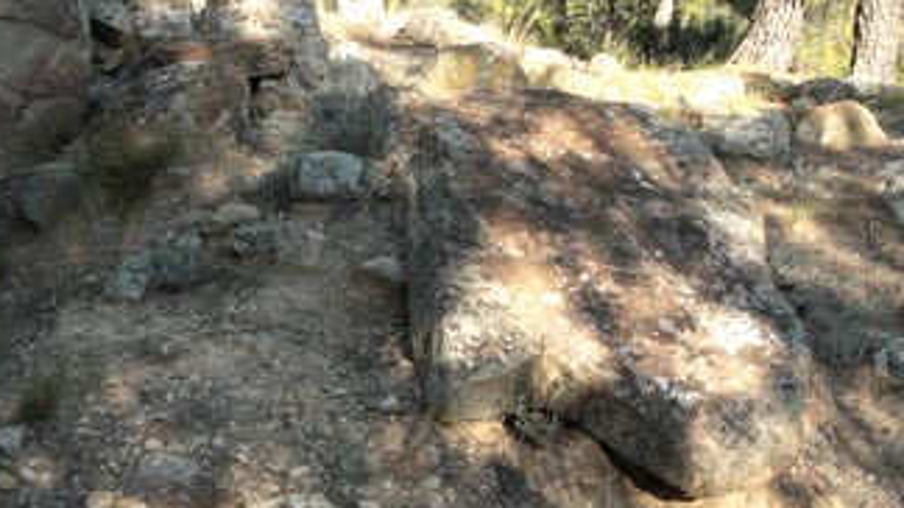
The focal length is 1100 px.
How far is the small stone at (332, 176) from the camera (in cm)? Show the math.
Edges: (290, 178), (365, 177)
Physical size ≈ 32.0 cm
Size in the image = √((365 - 290)² + (178 - 177)²) = 75 px
Depth = focal length × physical size / size in the image = 1100 × 32.0 / 75 = 469.3 cm
